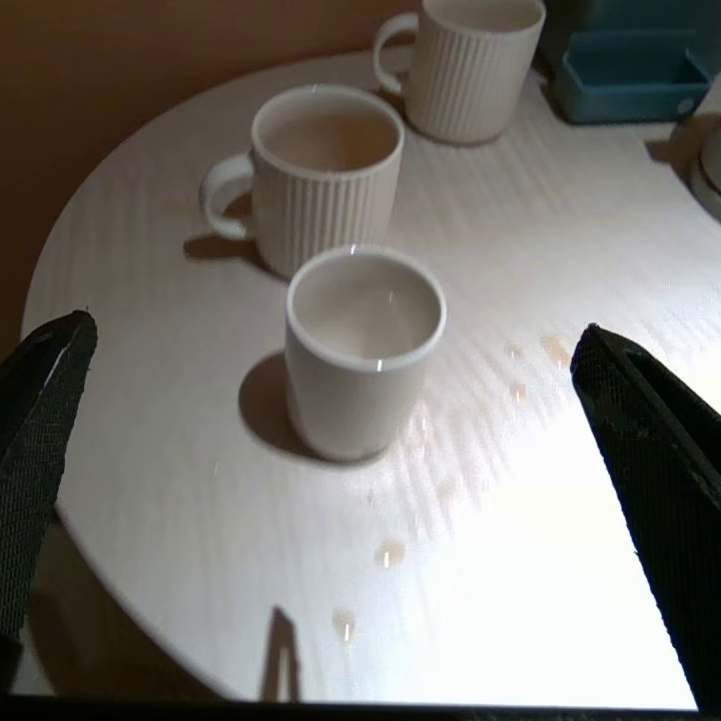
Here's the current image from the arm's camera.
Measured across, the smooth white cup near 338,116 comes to 11.1 cm.
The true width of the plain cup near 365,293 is 6.8 cm.
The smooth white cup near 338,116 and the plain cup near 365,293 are 15.3 cm apart.
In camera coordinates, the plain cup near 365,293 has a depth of 34.1 cm.
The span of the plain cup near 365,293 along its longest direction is 11.4 cm.
